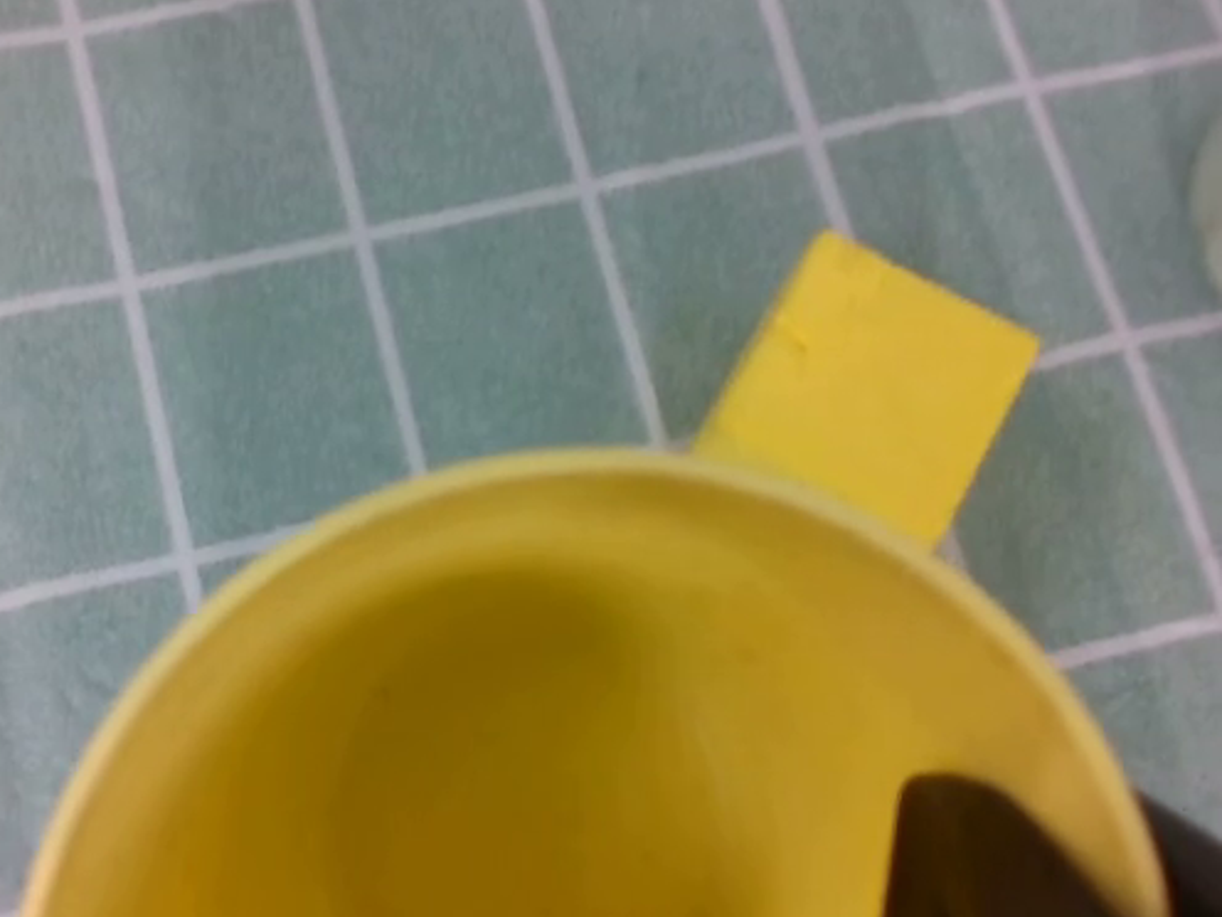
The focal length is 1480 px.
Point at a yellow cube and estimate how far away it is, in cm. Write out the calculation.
Location: (873, 383)
Endpoints: (755, 336), (983, 453)
Span in the image = √((983 − 755)² + (453 − 336)²) = 256 px
Real span ≈ 3.7 cm
Depth = focal length × real span / span in the image = 1480 × 3.7 / 256 = 21.4 cm
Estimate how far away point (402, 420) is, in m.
0.265
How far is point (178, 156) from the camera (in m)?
0.273
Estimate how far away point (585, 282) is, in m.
0.273
